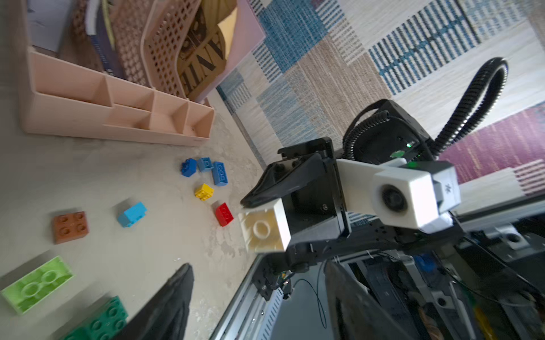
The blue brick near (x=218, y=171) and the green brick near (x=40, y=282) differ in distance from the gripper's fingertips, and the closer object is the green brick.
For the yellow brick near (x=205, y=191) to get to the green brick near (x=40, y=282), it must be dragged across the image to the left.
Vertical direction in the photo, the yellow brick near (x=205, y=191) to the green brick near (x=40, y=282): down.
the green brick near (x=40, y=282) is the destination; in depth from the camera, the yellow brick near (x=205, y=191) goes closer
